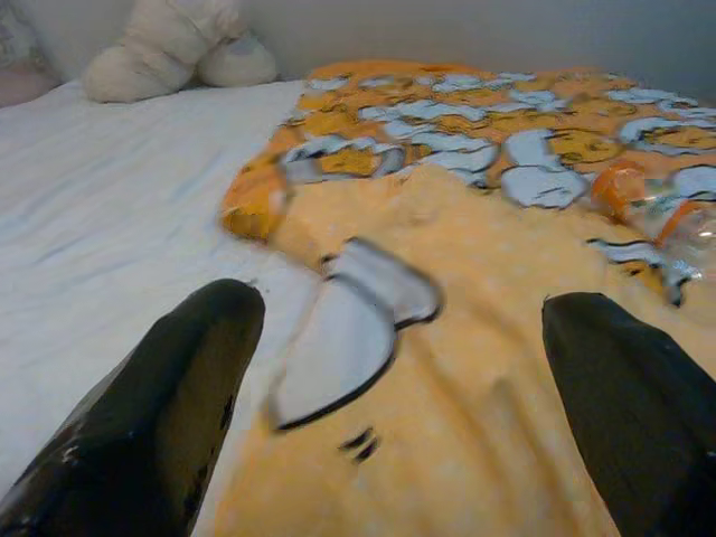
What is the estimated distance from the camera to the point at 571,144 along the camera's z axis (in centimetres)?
66.8

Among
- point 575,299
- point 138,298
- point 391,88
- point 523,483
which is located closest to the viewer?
point 575,299

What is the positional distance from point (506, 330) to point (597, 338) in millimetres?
209

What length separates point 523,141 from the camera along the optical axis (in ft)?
2.247

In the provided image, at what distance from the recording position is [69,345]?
0.362 metres

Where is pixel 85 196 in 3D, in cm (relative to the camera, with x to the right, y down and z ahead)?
(-37.4, -10.0, 61.4)

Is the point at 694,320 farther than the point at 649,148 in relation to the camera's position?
No

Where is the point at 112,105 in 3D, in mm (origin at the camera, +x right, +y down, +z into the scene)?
(-584, -386, 1062)

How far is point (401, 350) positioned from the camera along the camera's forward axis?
304 millimetres

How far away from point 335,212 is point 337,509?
26.6cm

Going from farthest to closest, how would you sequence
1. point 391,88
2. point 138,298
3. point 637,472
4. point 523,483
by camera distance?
point 391,88, point 138,298, point 523,483, point 637,472

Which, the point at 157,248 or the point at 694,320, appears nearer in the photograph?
the point at 694,320

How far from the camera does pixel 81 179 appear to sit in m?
0.669

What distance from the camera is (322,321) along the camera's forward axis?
32.3 cm

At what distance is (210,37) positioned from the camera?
1138 millimetres

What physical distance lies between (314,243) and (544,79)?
92.1 centimetres

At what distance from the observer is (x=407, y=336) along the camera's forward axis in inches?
12.15

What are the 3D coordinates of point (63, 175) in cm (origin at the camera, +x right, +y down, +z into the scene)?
(-45.2, -14.5, 68.7)

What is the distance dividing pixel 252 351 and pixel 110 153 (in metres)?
0.805

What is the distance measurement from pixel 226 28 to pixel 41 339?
1019mm

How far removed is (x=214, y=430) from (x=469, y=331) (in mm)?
234

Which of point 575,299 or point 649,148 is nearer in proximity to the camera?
point 575,299

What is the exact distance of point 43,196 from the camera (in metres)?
0.621
